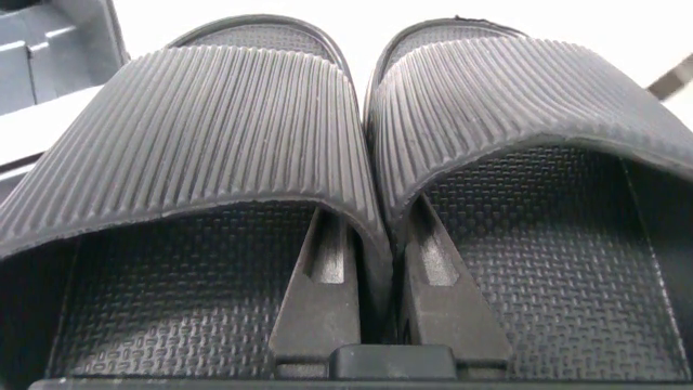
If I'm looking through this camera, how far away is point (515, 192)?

It's roughly 13.9 cm from the lens.

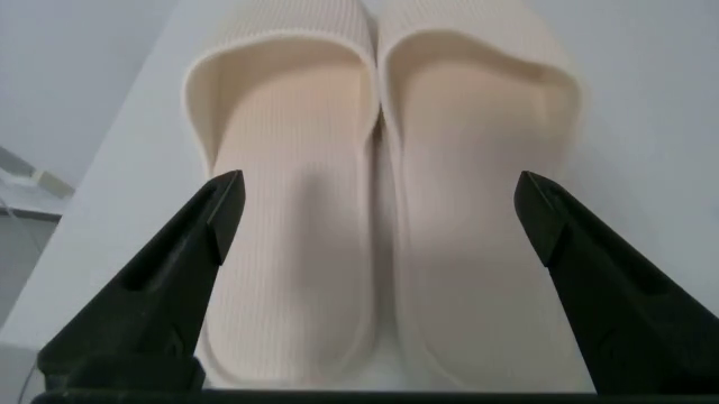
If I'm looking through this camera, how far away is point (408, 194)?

It's roughly 19.4 cm from the lens.

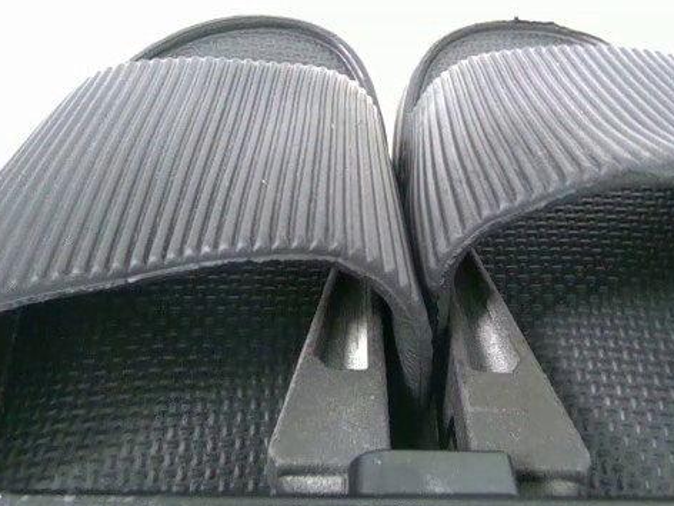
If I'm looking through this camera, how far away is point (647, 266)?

It's roughly 13.1 cm from the lens.

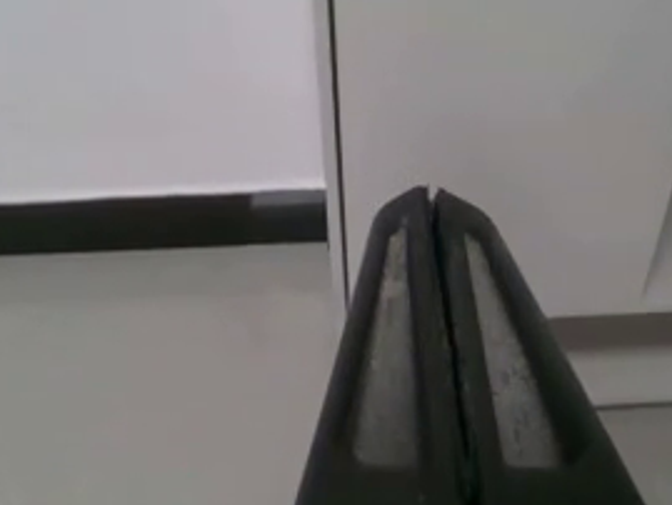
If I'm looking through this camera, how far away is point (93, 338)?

It's roughly 72.4 cm from the lens.

